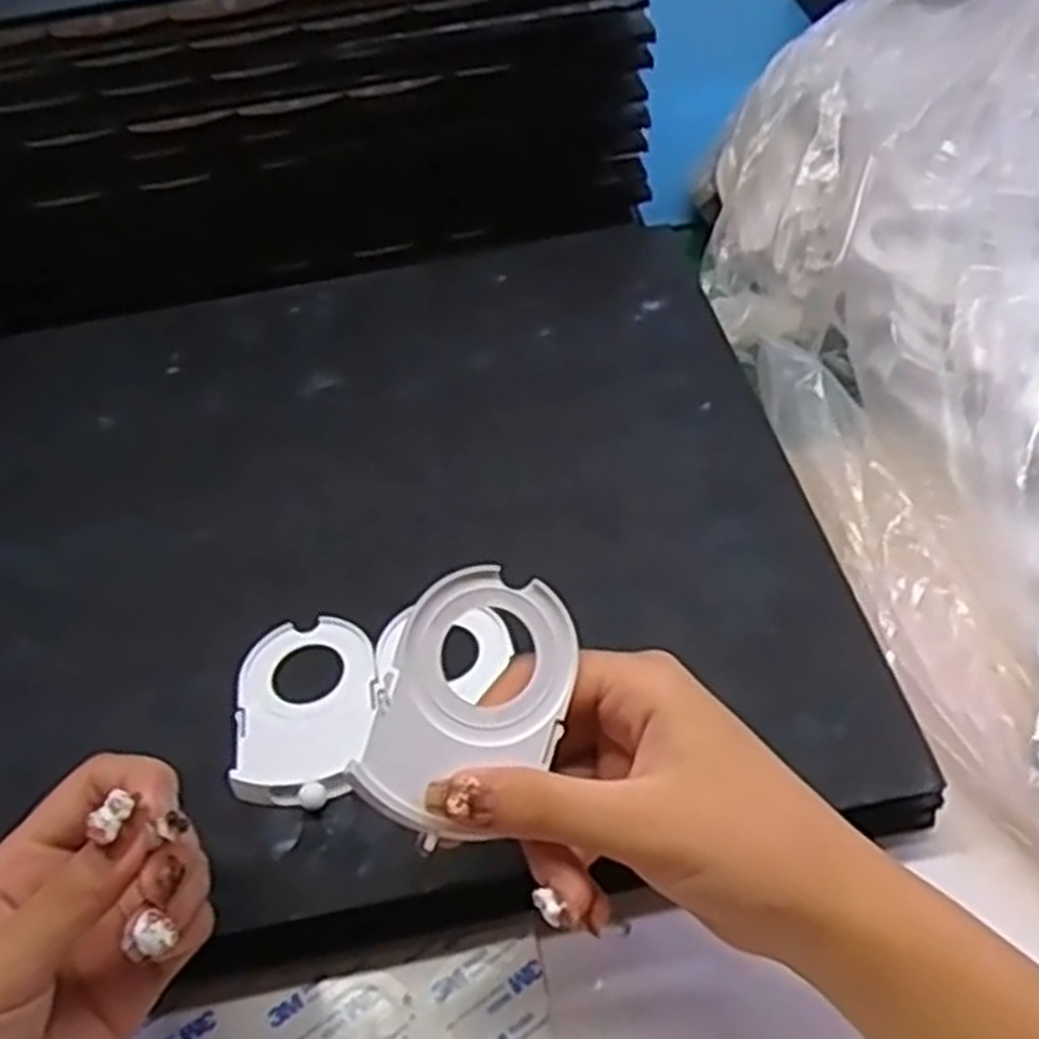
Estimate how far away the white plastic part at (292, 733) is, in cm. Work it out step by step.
Opposite edges: (320, 617), (320, 808)
True span ≈ 7.5 cm
Span in the image = 808 − 617 = 191 px
Focal length ≈ 970 px
Distance from the camera = focal length × true span / span in the image = 970 × 7.5 / 191 = 38.1 cm
